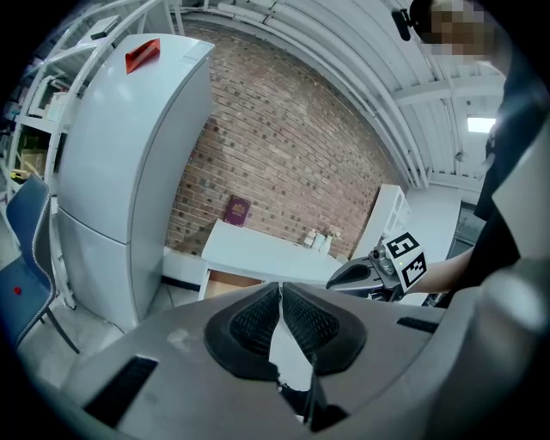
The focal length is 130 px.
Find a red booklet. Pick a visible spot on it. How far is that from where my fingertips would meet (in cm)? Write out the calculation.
Where the fingertips would meet: at (286, 279), depth ≈ 11.0 cm
Red booklet: at (237, 206), depth ≈ 97.0 cm
Ahead = object depth - fingertip depth = 97.0 - 11.0 = 86.0 cm
Right of the fingertips ≈ -31.3 cm
Down from the fingertips ≈ -15.8 cm
Straight-line distance = sqrt(ahead^2 + right^2 + down^2) = sqrt(86.0^2 + (-31.3)^2 + (-15.8)^2) = 92.9 cm
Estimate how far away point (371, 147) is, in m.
1.39
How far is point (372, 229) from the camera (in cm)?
152.9
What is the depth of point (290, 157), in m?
1.06
